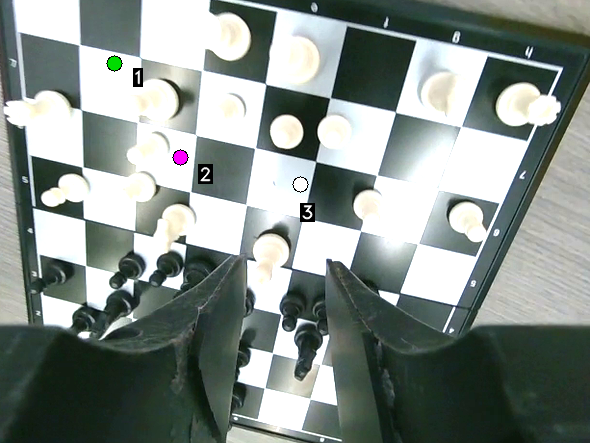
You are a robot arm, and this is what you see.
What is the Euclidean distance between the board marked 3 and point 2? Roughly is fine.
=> ~6 centimeters
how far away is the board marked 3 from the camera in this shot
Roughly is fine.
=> ~19 centimeters
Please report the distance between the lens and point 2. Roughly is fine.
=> ~20 centimeters
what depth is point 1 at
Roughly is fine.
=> ~18 centimeters
